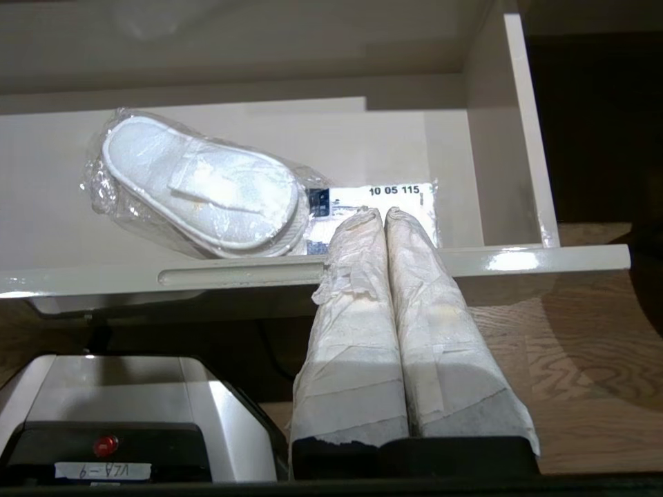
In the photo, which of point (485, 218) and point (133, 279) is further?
point (485, 218)

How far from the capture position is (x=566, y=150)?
100.5 cm

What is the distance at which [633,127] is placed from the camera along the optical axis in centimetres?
101.5

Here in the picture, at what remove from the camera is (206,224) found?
49.7 centimetres

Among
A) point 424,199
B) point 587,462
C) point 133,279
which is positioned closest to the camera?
point 133,279

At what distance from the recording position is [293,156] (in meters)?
0.578

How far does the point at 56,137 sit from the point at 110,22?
0.631ft

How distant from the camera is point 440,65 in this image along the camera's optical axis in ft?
1.903

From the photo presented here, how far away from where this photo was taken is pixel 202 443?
2.096 feet

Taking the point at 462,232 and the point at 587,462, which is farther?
the point at 587,462

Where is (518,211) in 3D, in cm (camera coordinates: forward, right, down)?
(42.8, 18.3, -3.6)

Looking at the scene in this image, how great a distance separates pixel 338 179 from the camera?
0.568 meters

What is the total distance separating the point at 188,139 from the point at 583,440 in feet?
2.989

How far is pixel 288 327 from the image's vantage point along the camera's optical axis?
3.062 feet

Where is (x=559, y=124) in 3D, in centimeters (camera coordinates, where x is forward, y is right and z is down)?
(102.0, 53.5, -29.0)

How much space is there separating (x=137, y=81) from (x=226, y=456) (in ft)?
1.735

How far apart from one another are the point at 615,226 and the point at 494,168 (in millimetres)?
652

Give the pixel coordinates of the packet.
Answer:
[377, 203]
